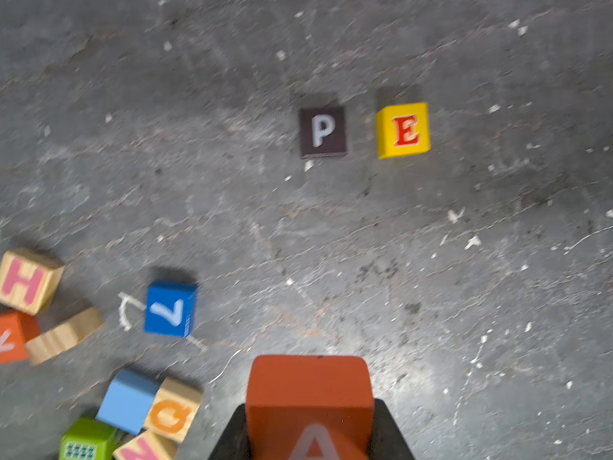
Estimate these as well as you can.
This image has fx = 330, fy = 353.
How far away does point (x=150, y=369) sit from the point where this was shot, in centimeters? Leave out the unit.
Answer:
23.7
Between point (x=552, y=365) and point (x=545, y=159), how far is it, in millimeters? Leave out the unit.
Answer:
153
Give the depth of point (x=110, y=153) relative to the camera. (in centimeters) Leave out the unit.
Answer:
21.9
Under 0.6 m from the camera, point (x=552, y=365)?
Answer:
Yes
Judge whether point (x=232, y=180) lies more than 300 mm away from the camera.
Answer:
No
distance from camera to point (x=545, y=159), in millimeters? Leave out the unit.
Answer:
240
